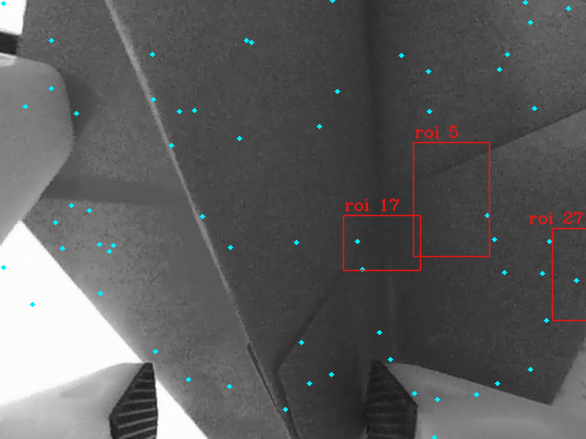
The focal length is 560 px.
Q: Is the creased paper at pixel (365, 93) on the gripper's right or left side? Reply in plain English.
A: Should be right.
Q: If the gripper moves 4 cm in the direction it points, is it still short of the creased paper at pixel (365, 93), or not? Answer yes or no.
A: No
